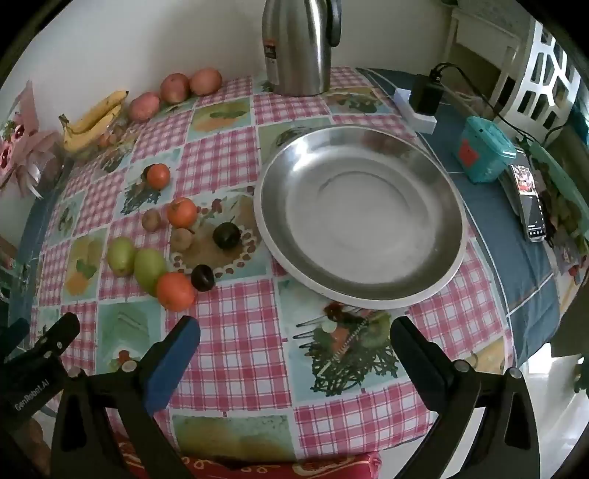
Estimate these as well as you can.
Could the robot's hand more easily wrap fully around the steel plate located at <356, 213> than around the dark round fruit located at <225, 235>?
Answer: no
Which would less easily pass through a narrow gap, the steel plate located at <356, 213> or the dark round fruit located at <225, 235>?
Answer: the steel plate
